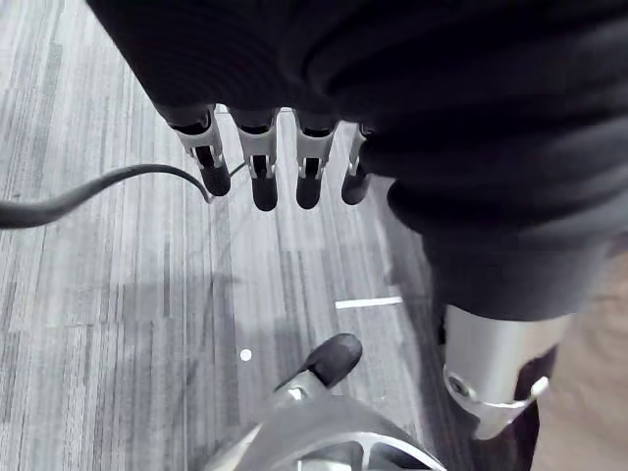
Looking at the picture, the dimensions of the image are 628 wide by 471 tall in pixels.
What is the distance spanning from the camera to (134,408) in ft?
1.696

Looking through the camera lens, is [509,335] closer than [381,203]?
Yes

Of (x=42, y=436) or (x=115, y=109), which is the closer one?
(x=42, y=436)

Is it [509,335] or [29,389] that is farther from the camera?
[29,389]

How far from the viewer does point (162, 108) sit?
0.343ft

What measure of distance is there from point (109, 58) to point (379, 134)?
38.25 inches

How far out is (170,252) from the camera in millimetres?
611

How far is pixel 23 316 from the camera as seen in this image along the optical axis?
55.0 cm

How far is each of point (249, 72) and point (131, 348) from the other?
63.2 cm

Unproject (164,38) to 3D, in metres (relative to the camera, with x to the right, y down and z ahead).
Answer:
(-0.033, -0.043, 0.062)

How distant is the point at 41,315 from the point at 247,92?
0.715 meters

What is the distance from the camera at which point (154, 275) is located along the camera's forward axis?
0.595m

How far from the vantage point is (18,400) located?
1.652 ft

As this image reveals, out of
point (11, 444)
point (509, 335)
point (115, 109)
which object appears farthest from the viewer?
point (115, 109)

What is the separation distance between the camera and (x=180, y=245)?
2.024ft

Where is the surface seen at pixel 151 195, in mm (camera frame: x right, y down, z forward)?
(-370, -106, 643)

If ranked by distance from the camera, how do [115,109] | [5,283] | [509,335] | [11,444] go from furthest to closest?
[115,109]
[5,283]
[11,444]
[509,335]

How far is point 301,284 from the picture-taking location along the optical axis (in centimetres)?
60.9

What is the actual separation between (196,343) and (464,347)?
1.915 ft

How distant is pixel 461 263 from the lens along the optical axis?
6.0cm

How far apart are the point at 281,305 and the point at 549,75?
58.5cm

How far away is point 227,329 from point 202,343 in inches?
1.98

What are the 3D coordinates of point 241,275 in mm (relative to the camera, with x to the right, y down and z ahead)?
(-166, 62, 608)
